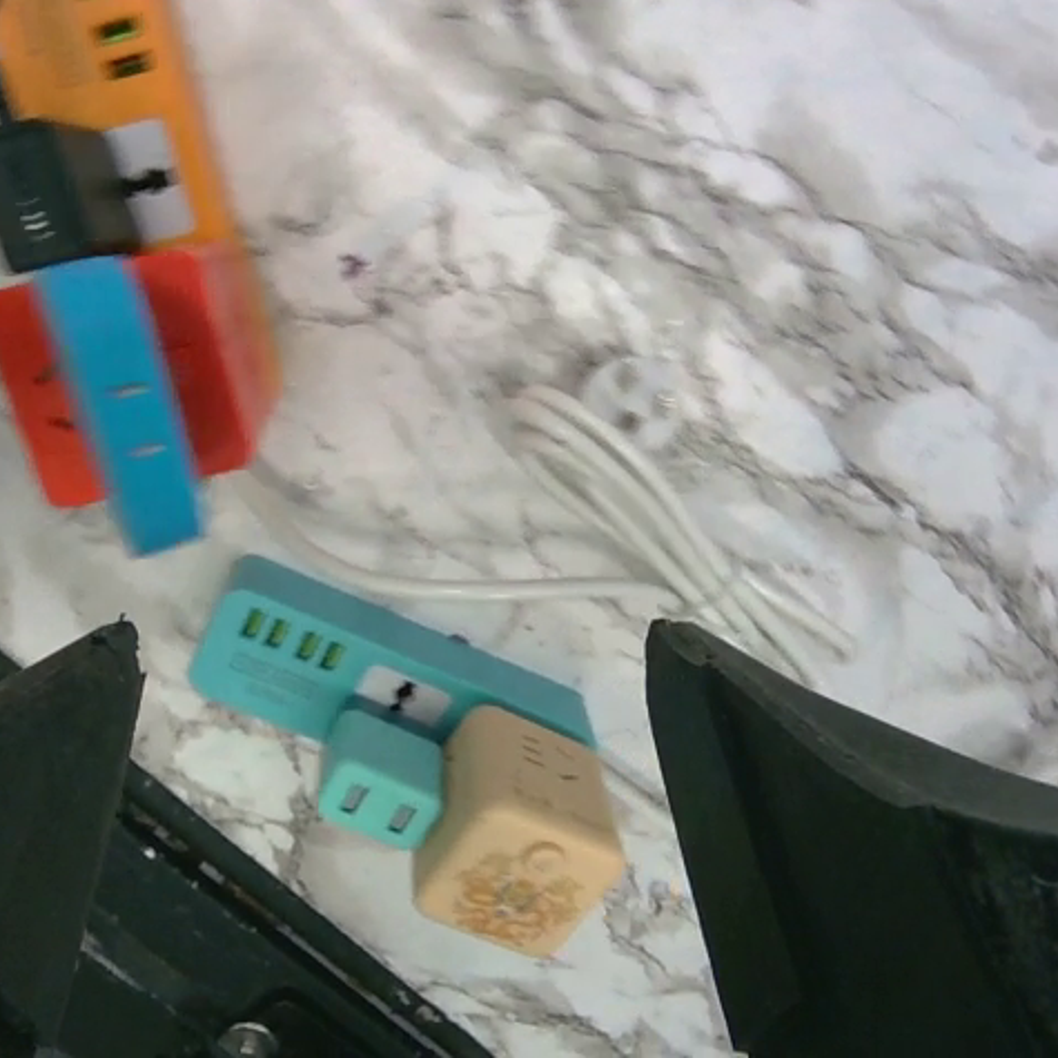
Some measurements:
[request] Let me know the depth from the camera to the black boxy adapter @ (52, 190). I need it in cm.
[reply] 22.1 cm
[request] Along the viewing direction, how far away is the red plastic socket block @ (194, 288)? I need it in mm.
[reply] 219 mm
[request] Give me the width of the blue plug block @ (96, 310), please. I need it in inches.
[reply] 0.8 in
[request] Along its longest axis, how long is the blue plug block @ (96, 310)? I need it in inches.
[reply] 2.4 in
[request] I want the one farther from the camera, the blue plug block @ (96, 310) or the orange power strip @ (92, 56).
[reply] The orange power strip
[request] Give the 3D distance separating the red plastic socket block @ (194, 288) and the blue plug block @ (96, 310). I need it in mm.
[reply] 50 mm
